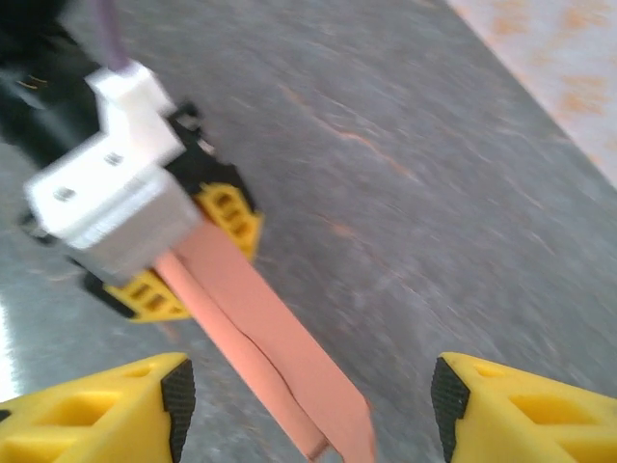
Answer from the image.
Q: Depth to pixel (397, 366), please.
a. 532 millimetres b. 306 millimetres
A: b. 306 millimetres
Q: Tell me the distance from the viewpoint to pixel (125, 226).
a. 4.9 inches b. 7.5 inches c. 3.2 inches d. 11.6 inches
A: a. 4.9 inches
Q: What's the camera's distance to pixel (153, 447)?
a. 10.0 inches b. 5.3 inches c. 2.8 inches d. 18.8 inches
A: c. 2.8 inches
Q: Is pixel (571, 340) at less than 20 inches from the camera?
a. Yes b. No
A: a. Yes
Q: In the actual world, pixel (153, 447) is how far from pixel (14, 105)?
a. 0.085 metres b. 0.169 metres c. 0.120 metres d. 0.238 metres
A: b. 0.169 metres
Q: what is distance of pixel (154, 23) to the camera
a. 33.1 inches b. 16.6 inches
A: b. 16.6 inches
